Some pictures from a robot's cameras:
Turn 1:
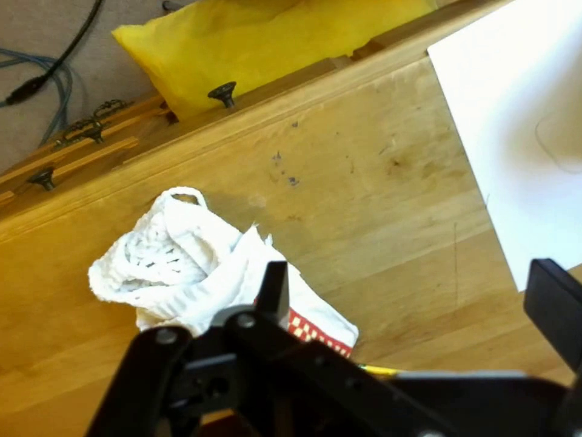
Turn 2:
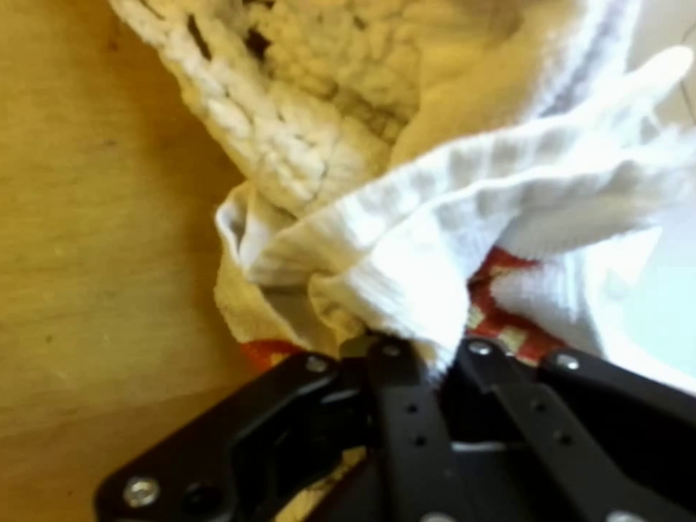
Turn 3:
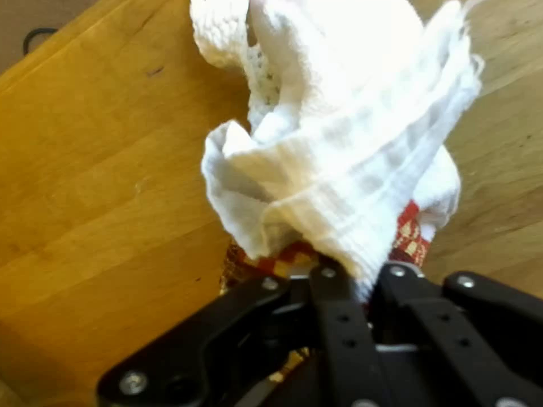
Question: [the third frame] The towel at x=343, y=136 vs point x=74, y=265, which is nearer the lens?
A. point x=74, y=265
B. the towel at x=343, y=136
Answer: B.

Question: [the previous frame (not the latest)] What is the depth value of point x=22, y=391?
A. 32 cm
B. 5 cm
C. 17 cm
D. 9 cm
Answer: C.

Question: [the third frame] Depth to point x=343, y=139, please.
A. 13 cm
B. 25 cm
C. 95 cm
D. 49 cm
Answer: A.

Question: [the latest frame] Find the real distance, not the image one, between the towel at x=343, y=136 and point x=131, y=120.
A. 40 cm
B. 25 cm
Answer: B.

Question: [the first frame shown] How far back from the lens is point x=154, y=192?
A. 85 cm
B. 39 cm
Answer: B.

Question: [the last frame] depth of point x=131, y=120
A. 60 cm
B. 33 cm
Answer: B.

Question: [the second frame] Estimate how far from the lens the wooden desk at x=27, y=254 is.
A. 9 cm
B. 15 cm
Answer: B.

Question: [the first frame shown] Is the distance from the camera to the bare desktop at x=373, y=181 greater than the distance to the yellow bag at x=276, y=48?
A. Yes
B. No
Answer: B.

